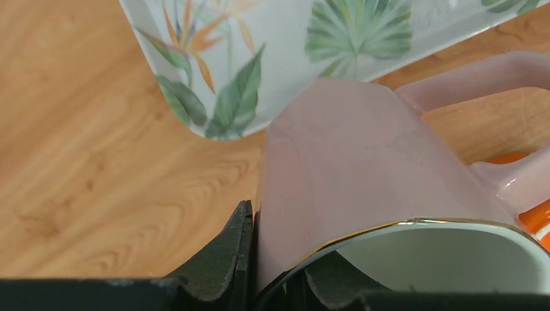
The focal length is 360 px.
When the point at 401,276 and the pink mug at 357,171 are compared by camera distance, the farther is the point at 401,276.
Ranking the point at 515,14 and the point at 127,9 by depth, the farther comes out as the point at 127,9.
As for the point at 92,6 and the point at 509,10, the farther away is the point at 92,6.
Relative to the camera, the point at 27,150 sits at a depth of 331 mm.
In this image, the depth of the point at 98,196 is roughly 324 mm.
